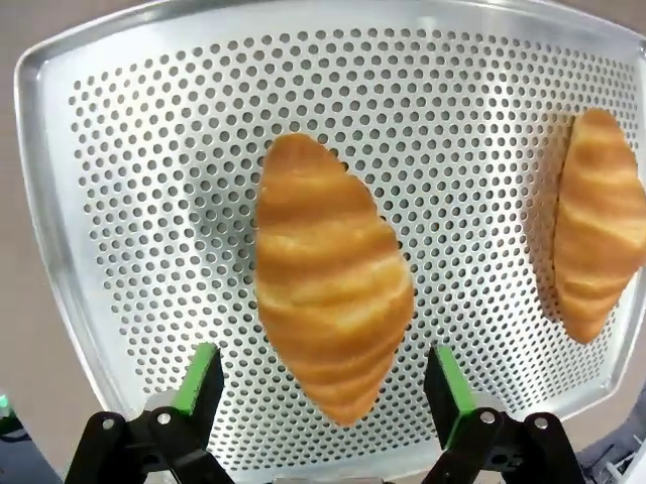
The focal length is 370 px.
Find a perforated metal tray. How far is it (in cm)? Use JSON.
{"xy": [153, 108], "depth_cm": 14.8}
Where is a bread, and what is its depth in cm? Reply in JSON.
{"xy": [335, 286], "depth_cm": 13.7}
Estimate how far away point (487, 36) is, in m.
0.153
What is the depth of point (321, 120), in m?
0.159
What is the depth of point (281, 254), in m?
0.139
